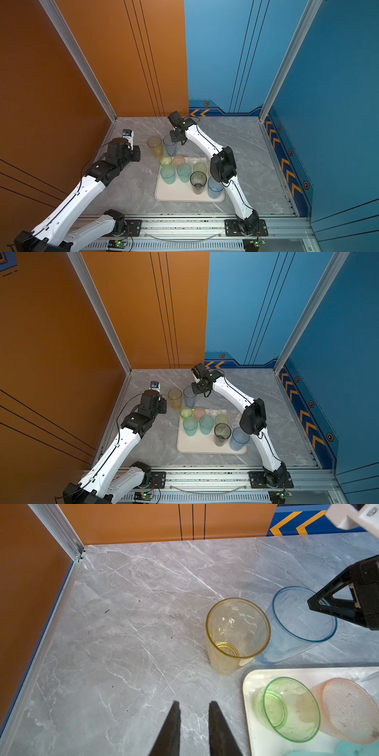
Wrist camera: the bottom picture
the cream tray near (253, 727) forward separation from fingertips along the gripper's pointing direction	4.2 inches.
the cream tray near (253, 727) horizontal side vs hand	Right.
